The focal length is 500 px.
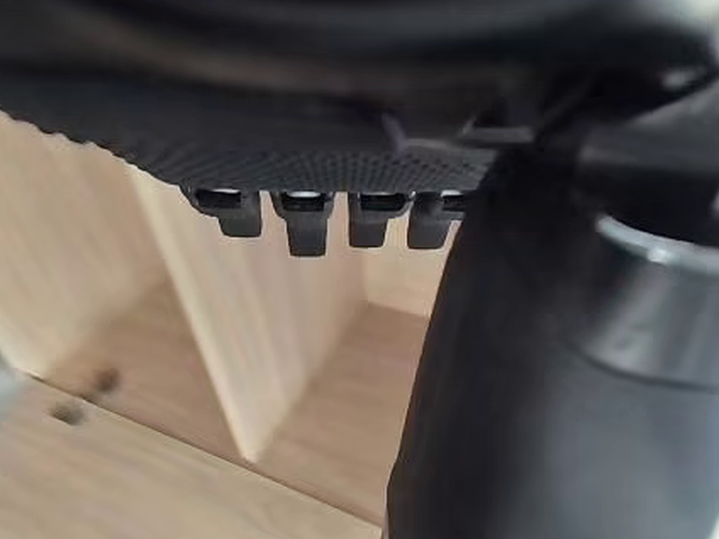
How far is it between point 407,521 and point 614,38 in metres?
0.060

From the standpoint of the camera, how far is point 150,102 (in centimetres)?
5.2

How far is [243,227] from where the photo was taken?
14.1cm

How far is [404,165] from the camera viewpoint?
6.2 cm

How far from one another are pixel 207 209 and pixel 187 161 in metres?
0.052

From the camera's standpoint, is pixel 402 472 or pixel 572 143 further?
pixel 402 472

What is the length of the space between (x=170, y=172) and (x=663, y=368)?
0.066 m

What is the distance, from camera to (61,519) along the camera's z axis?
0.582m

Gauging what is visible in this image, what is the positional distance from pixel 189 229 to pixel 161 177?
1.169 feet

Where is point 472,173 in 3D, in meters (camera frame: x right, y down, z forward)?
(0.014, -0.012, 0.064)

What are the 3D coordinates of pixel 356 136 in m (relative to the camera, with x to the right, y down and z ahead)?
(0.000, -0.014, 0.053)

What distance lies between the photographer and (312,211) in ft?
0.443

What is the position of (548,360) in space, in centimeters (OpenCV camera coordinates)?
(1.8, 0.9, 4.9)

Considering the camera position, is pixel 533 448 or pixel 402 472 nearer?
pixel 533 448

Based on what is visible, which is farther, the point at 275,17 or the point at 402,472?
the point at 402,472

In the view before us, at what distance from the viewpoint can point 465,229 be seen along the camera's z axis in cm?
6.1

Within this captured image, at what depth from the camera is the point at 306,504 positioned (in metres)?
0.557

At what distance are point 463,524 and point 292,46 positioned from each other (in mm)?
53

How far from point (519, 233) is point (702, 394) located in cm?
2.2

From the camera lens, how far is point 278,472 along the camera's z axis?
1.931ft

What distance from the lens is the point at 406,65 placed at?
47mm
